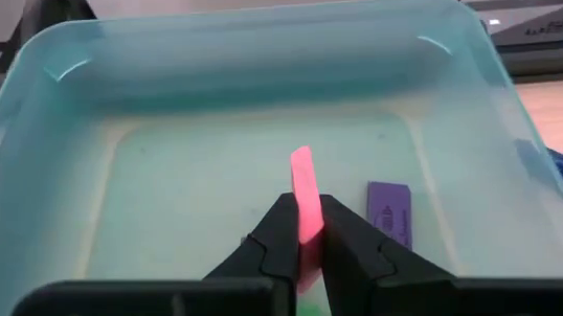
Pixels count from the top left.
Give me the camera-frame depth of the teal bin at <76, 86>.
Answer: Estimated at 16.8 cm.
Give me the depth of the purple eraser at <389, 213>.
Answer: Estimated at 15.5 cm.
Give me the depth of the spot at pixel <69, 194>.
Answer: Estimated at 16.7 cm.
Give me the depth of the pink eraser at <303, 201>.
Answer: Estimated at 9.8 cm.
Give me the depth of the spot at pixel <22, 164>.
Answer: Estimated at 14.3 cm.
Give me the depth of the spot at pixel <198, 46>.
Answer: Estimated at 15.9 cm.
